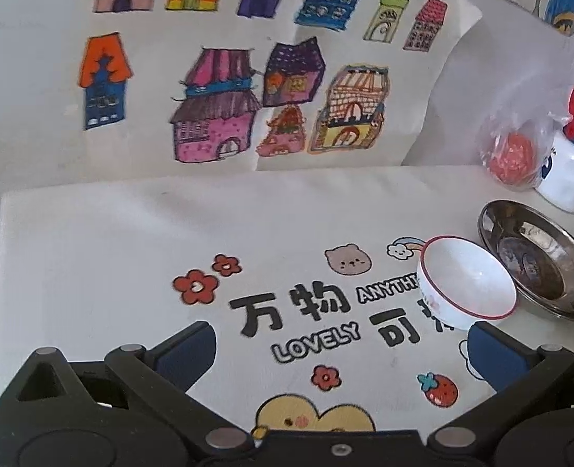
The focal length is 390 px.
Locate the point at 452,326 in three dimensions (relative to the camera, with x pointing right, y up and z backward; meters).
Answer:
(0.129, -0.075, -0.284)

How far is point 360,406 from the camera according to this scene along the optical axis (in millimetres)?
223

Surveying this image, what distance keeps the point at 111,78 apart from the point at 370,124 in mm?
265

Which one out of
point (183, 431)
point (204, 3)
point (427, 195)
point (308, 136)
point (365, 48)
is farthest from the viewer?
point (427, 195)

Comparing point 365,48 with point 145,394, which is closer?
point 145,394

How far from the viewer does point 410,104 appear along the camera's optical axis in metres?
0.41

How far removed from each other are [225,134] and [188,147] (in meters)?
0.04

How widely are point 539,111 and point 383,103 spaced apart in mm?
264

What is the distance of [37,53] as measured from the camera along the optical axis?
22.9cm

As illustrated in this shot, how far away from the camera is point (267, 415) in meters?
0.21

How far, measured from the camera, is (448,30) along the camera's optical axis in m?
0.35

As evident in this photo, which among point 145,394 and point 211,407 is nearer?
point 145,394

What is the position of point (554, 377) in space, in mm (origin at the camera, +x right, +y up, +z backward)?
(59, -33, -69)

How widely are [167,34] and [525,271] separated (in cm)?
39.2

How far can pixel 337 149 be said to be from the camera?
1.337 ft

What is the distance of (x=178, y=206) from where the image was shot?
322mm

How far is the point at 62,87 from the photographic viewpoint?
0.841ft

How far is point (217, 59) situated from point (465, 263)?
0.27m

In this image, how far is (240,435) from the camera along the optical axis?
0.06 m

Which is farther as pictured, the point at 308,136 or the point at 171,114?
the point at 308,136

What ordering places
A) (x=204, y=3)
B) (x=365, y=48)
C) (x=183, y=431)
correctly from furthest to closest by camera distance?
(x=365, y=48) → (x=204, y=3) → (x=183, y=431)

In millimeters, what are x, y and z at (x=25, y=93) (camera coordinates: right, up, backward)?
(-211, 107, -244)

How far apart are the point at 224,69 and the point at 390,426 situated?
0.963ft
